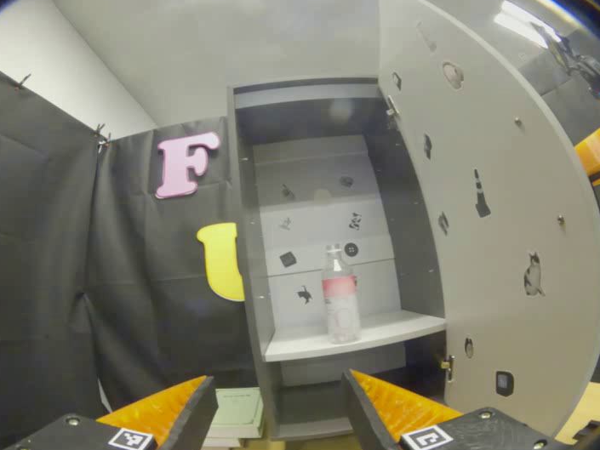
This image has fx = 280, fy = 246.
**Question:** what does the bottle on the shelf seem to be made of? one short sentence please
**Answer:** it seems to be made of clear plastic.

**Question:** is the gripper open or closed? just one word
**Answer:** open

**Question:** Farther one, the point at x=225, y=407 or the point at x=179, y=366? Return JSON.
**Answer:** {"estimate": "point at x=179, y=366"}

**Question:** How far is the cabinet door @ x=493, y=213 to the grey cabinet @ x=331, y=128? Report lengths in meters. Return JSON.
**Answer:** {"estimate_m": 0.59}

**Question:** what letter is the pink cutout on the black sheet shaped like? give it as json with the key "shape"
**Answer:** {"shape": "letter f"}

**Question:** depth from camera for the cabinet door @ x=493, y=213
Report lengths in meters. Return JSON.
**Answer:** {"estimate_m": 0.31}

